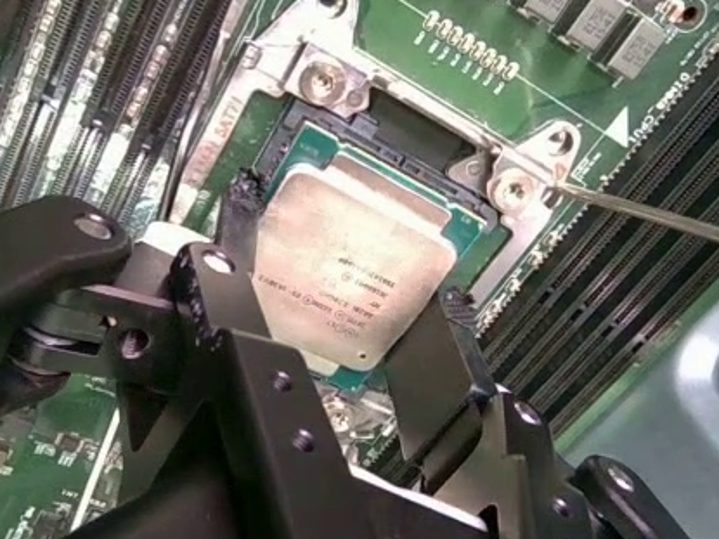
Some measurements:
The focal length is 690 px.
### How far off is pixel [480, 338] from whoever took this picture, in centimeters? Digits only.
17.2

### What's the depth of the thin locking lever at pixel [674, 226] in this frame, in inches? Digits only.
4.8

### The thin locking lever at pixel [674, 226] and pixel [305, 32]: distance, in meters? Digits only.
0.074

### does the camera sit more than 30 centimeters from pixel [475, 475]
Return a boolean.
False

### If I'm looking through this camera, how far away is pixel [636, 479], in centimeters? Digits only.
12.0

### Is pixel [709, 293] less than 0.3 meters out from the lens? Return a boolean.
True

